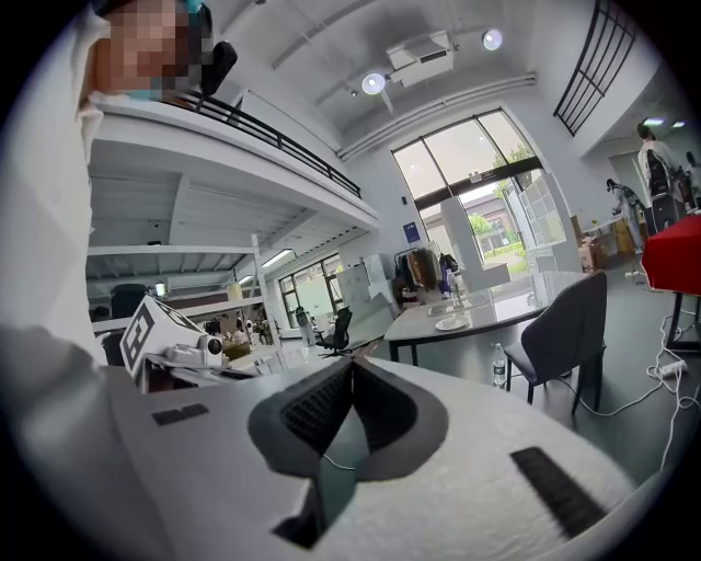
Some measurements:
**Question:** If I drew a straight line from pixel x=275, y=292 to pixel x=395, y=213, how long would it be?
(a) 4.9 metres
(b) 2.6 metres
(c) 9.5 metres
(d) 1.3 metres
**Answer:** (a) 4.9 metres

**Question:** So how far away from us is pixel x=403, y=300 in this picture?
(a) 0.5 metres
(b) 1.9 metres
(c) 3.6 metres
(d) 1.0 metres
**Answer:** (c) 3.6 metres

**Question:** Judging by depth only, is pixel x=395, y=213 nearer to the viewer than pixel x=278, y=172?
(a) Yes
(b) No
**Answer:** (b) No

**Question:** What's the camera's distance to pixel x=275, y=292?
(a) 5.8 metres
(b) 2.9 metres
(c) 11.6 metres
(d) 1.5 metres
**Answer:** (a) 5.8 metres

**Question:** Estimate the camera's range to pixel x=203, y=231.
(a) 5.3 metres
(b) 3.5 metres
(c) 8.2 metres
(d) 2.2 metres
**Answer:** (d) 2.2 metres

**Question:** depth of pixel x=302, y=195 relative to pixel x=483, y=309, how much more
(a) 1.3 metres
(b) 0.7 metres
**Answer:** (a) 1.3 metres

